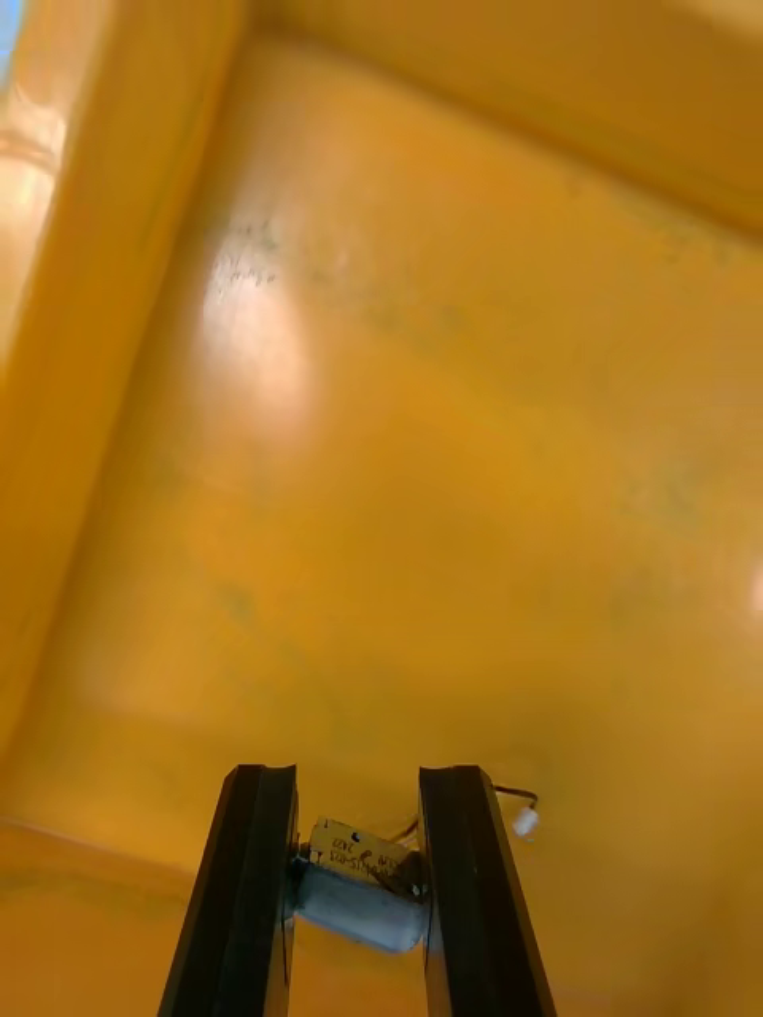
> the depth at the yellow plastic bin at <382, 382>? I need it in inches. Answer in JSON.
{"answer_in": 7.8}
